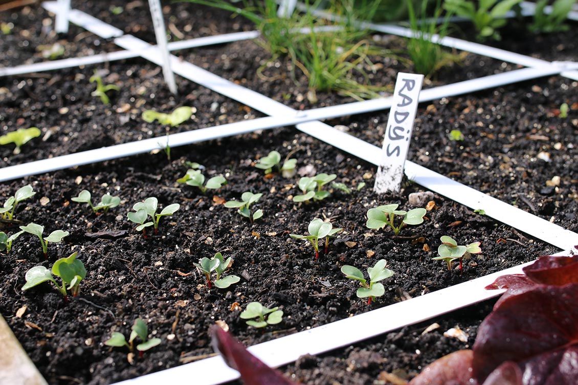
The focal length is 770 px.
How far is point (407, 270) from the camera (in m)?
0.579
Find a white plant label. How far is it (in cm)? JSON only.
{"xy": [398, 132], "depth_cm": 62.8}
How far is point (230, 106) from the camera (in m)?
0.844
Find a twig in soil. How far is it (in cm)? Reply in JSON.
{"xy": [195, 358], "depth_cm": 50.9}
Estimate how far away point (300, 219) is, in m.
0.643
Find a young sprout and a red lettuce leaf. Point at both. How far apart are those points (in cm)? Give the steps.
Young sprout: pixel (61, 270), depth ≈ 52.8 cm
Red lettuce leaf: pixel (245, 361), depth ≈ 44.8 cm
Difference in the image plane ≈ 13.8 cm
Depth difference = 52.8 − 44.8 = 8.0 cm
Total distance = √(difference in the image plane² + depth difference²) = √(13.8² + 8.0²) = 16.0 cm
